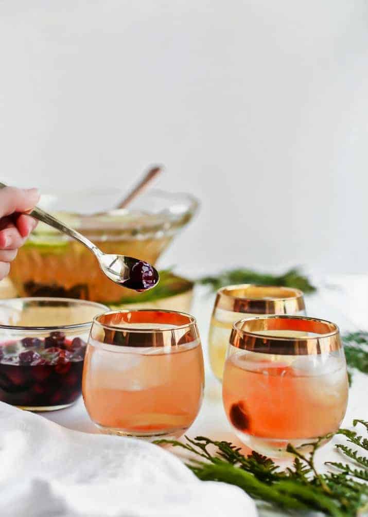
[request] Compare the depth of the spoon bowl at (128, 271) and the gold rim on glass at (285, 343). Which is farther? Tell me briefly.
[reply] The spoon bowl is the more distant one.
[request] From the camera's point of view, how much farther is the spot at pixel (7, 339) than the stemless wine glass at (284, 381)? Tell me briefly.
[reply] Close to 0.107 m.
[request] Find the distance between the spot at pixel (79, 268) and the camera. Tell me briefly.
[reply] The spot at pixel (79, 268) sits about 0.963 m away.
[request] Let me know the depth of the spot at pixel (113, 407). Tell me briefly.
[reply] I'd say 0.631 m.
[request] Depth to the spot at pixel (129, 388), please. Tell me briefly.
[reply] It's about 0.625 m away.
